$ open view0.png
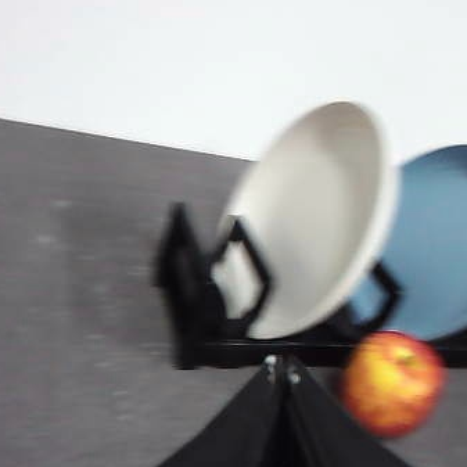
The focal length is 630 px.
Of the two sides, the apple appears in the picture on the right.
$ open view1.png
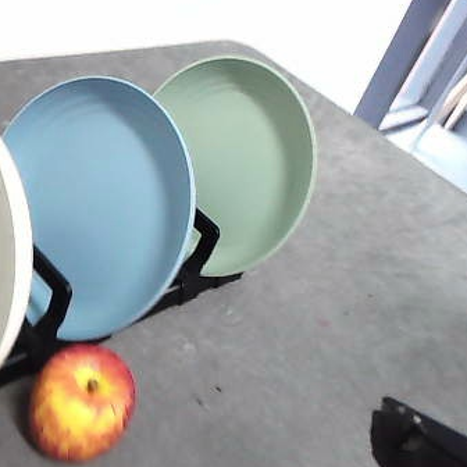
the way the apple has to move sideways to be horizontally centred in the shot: right.
